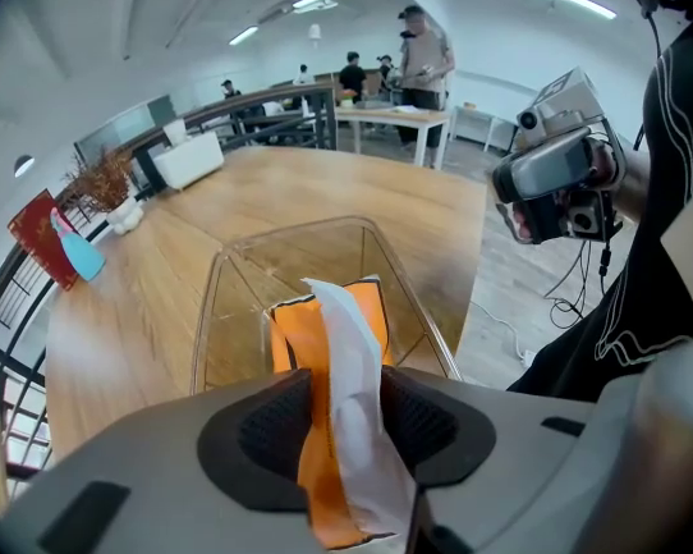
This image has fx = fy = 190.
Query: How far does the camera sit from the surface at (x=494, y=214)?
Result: 163.5 cm
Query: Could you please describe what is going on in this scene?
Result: A gripper is holding an orange and white item over a clear container on a table. Someone in dark clothing at the right holds another handheld device with a camera on it. Several people are standing or working at tables in the background of the large room.
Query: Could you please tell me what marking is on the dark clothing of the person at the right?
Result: It has thin white curving lines on it.
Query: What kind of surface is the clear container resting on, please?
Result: It is resting on a light brown wooden tabletop.
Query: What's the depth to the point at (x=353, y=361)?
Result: 8.8 cm
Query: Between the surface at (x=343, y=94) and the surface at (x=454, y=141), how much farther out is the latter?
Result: 174.7 cm
